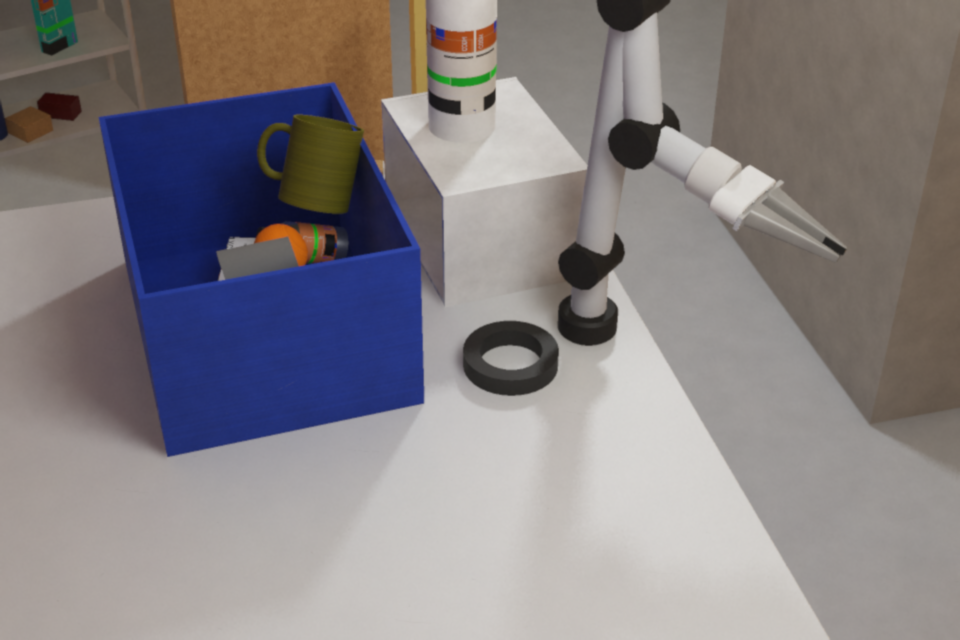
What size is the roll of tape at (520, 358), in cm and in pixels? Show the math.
Actual size ≈ 11.3 cm
Opposite edges: (463, 358), (558, 358)
Size in pixels = 558 - 463 = 95 px
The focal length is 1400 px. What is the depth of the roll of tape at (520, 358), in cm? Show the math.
Distance from the camera = focal length · actual size / size in pixels = 1400 · 11.3 / 95 = 166.5 cm
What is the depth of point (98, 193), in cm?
340.9
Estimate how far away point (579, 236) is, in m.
1.657
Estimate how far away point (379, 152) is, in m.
3.389
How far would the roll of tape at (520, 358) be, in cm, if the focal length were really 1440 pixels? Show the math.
Distance from the camera = focal length · actual size / size in pixels = 1440 · 11.3 / 95 = 171.3 cm
